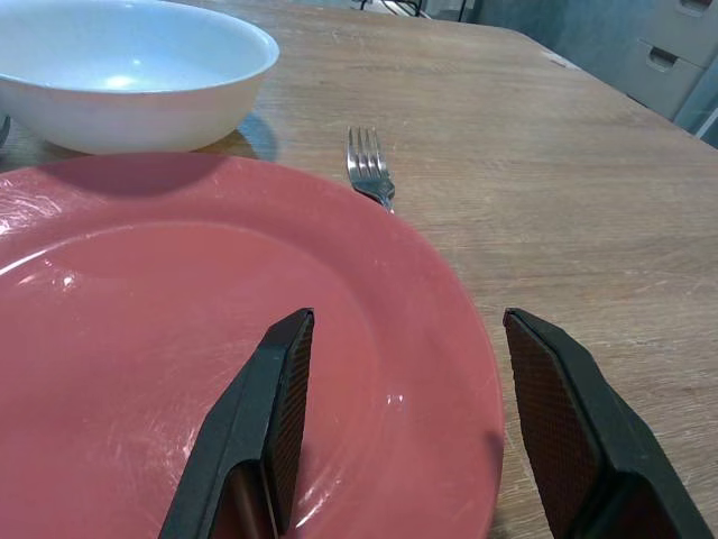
### What depth does the camera see the spot at (580, 435) at? I need it in inches. A rough figure will do. Answer in JSON.
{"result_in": 3}

### Could you figure out which of the spot at (360, 209) and the spot at (424, 222) is farther away? Answer in JSON.
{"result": "spot at (424, 222)"}

### How far is the spot at (468, 495) from where the picture was taken? I need it in inches. A rough figure will do. Answer in JSON.
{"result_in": 4}

### In terms of distance from the camera, by what margin does the spot at (359, 165) exceed the spot at (45, 350)? I need it in inches. A rough figure will do. Answer in JSON.
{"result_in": 5}

